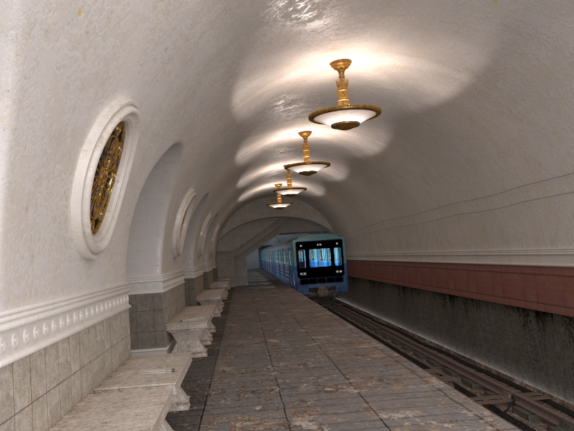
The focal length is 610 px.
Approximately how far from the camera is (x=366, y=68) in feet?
29.1

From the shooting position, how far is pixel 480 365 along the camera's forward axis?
11.9 metres

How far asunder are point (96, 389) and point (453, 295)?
10198mm

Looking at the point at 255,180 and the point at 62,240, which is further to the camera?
the point at 255,180

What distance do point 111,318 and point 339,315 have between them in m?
18.8

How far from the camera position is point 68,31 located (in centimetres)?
307

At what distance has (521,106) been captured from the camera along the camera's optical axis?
791 cm

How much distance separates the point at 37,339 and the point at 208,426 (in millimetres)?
2222

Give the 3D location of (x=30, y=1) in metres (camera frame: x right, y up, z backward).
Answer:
(-1.09, 0.91, -2.58)

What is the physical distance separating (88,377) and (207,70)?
3232 millimetres

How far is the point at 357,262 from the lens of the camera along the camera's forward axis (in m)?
23.6

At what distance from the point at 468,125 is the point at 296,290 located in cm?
1609

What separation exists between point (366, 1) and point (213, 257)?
2106cm

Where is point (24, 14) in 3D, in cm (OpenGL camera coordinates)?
(-111, 85, -258)

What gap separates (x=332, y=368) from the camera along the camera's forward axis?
7.41 meters

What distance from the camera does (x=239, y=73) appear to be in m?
7.26

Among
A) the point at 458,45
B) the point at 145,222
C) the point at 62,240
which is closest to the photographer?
the point at 62,240

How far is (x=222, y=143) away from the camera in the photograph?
34.0ft

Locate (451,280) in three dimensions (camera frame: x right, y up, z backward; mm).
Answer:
(3500, -1375, -13136)

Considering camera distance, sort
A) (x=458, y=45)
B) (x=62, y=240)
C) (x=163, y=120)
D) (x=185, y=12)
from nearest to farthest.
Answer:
(x=62, y=240) → (x=185, y=12) → (x=163, y=120) → (x=458, y=45)

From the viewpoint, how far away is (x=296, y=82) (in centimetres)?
914

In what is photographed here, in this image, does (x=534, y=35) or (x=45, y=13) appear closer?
(x=45, y=13)

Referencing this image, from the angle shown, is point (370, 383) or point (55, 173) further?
point (370, 383)
